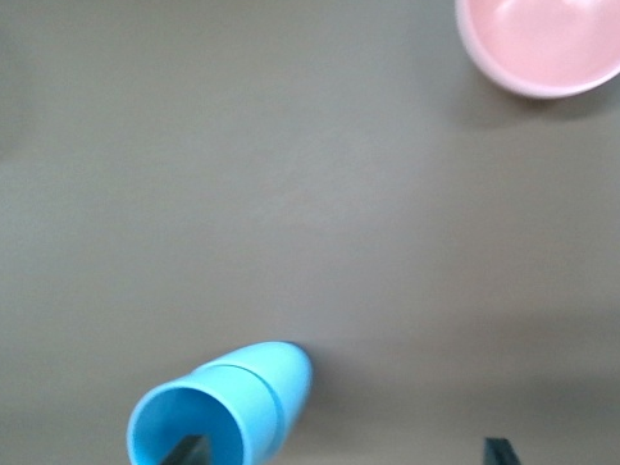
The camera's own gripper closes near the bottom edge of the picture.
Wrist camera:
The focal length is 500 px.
### Is the pink bowl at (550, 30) positioned less than 81 centimetres from the arm's fingertips?
(A) Yes
(B) No
A

